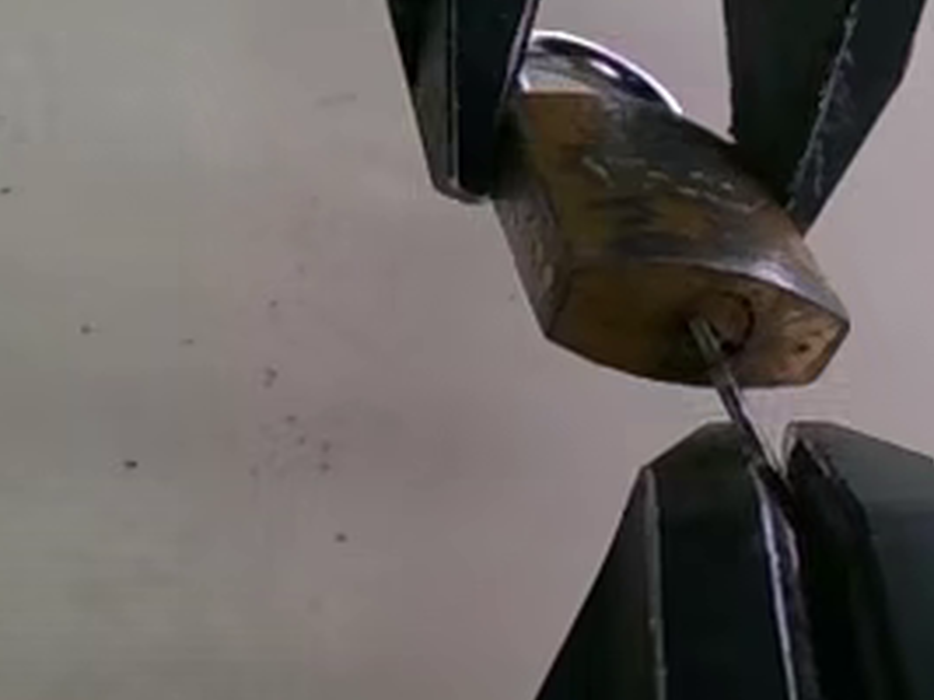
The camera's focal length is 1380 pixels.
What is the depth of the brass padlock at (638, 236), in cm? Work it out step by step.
Real size ≈ 2.6 cm
Edge pixels: (497, 201), (827, 283)
Apparent size = √((827 − 497)² + (283 − 201)²) = 340 px
Distance from the camera = focal length × real size ÷ apparent size = 1380 × 2.6 ÷ 340 = 10.6 cm
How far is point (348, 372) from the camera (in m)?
0.195
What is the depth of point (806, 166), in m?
0.113
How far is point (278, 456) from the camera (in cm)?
18.4
